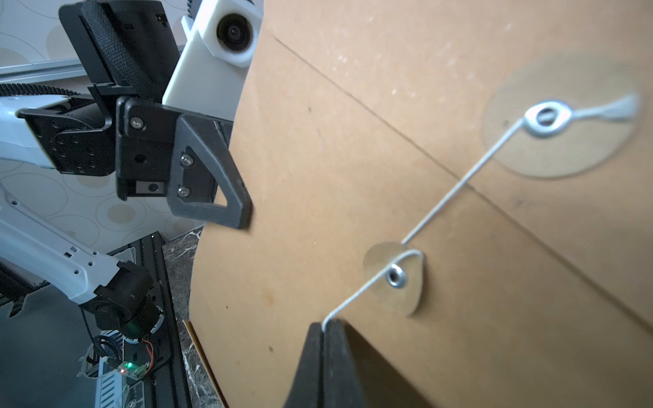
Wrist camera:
Say the depth of pixel <159, 121>. Answer in m. 0.142
Say the depth of pixel <322, 25>. Answer in m. 0.083
Say the depth of pixel <90, 122>. Answer in m. 0.204
Say the depth of pixel <290, 54>. Answer in m. 0.096
Say the depth of pixel <203, 80>. Answer in m. 0.156
Say the depth of pixel <267, 82>. Answer in m. 0.108
Estimate how far from the lens pixel <420, 158> is. Answer in m. 0.064
